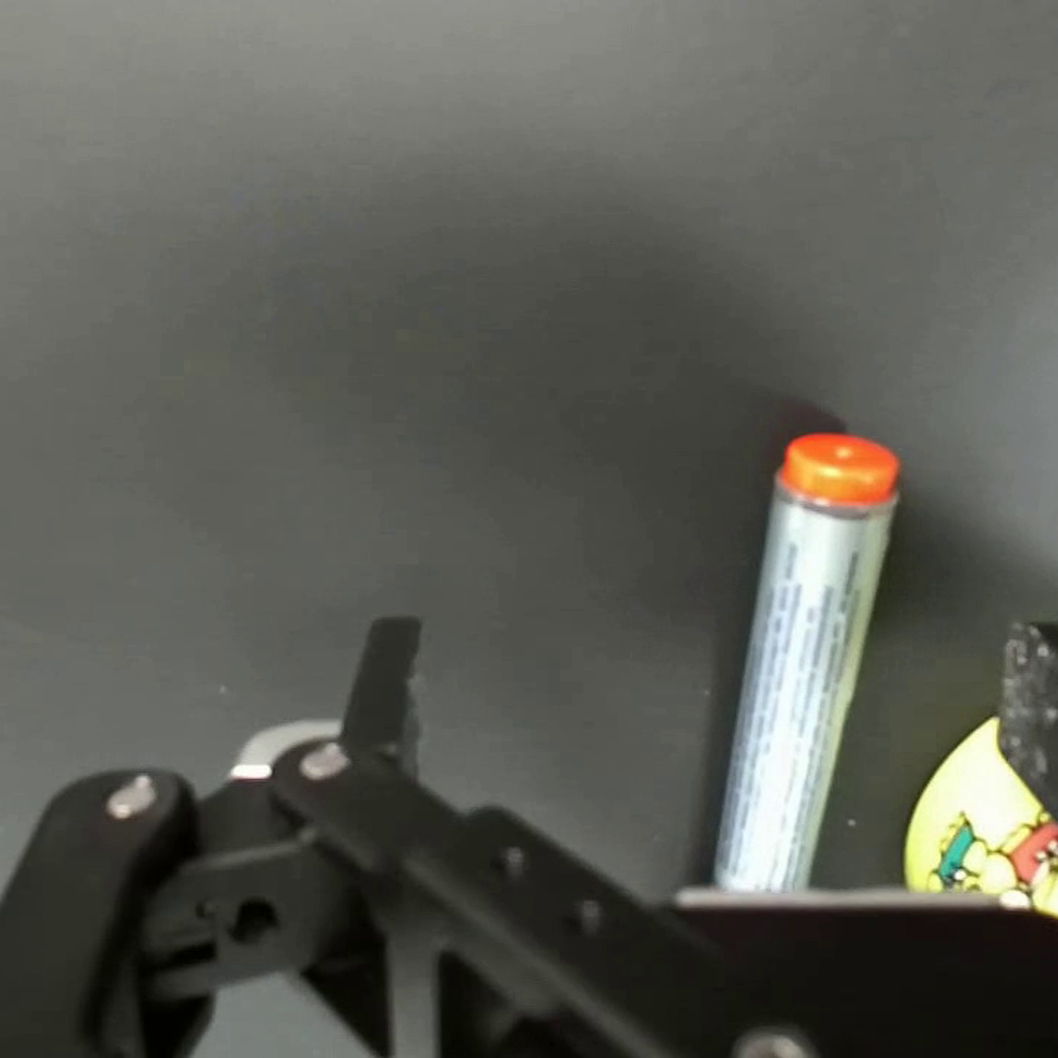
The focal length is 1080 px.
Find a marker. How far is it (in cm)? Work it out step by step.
Position in the image: (836, 482)
Edge pixels: (748, 656), (856, 673)
Size in the image = √((856 - 748)² + (673 - 656)²) = 109 px
Actual size ≈ 1.8 cm
Distance from the camera = focal length · actual size / size in the image = 1080 · 1.8 / 109 = 17.8 cm
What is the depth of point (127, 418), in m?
0.184
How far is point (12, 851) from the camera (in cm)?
22.6
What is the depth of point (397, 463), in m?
0.186
